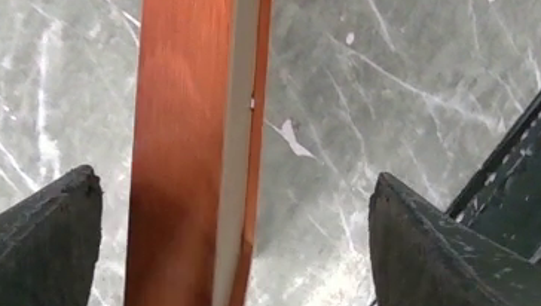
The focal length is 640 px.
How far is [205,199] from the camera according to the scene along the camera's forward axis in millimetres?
122

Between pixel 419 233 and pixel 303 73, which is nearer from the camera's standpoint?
pixel 419 233

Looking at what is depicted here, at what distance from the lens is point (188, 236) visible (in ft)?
0.403

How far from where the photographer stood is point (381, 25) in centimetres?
45.3

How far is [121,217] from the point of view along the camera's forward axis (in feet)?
1.562

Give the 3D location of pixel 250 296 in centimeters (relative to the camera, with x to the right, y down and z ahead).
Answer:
(-1.5, 10.6, 48.4)

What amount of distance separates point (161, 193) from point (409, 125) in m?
0.365

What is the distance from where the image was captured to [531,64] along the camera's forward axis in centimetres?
46.4

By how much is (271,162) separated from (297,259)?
7.5cm

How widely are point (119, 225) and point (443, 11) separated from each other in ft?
0.927

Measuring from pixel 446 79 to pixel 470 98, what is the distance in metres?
0.023

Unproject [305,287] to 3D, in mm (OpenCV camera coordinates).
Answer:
(26, 99, 485)

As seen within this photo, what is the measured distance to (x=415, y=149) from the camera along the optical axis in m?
0.470

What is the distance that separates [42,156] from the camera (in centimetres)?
46.9

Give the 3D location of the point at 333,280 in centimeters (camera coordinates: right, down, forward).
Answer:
(4.7, 9.3, 48.4)

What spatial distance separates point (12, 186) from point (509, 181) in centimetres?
36.5

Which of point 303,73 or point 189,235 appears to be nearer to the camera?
point 189,235

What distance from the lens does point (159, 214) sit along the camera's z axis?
0.124 meters

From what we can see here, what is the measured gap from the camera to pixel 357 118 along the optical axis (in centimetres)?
46.3
